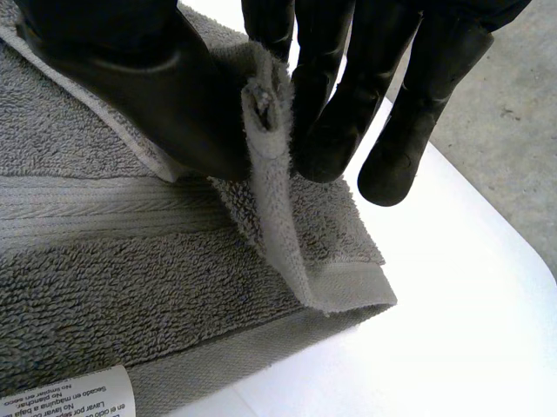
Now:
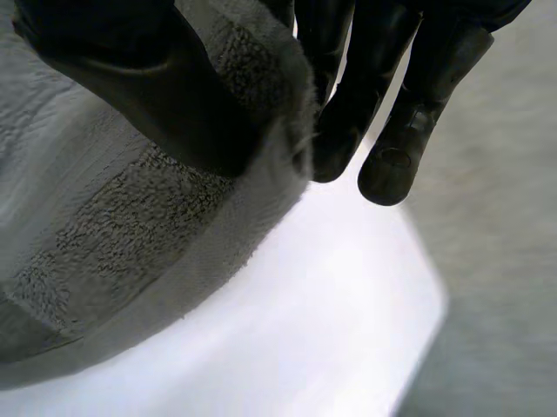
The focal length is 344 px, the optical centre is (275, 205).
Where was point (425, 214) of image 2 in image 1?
[489, 168]
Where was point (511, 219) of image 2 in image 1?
out of view
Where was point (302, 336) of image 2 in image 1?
[447, 354]
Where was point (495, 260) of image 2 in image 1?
out of view
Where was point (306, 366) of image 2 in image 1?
[471, 399]
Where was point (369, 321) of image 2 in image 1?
[501, 309]
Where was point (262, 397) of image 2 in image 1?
out of view
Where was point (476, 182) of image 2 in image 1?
[548, 108]
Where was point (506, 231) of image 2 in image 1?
out of view
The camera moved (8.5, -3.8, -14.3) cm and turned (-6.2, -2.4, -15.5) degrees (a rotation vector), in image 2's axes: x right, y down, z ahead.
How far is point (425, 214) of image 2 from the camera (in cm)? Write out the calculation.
Same point in image 1: (489, 168)
Lens distortion: small
With the camera's turn undone = (489, 168) rotated by (6.2, 2.4, 15.5) degrees = (519, 192)
Parallax in x = 519 - 425 = 94 px
Pixels from centre = 519 - 275 = 244 px
Depth = (focal length * move right - pixels from centre * move ahead) / parallax = (344 * 8.5 - 244 * (-14.3)) / 94 = (2924 - (-3489.2)) / 94 = 6413.2 / 94 = 68.2 cm
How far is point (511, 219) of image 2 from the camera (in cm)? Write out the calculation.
Same point in image 1: out of view, so can't triangulate
Depth ~ 58.0 cm
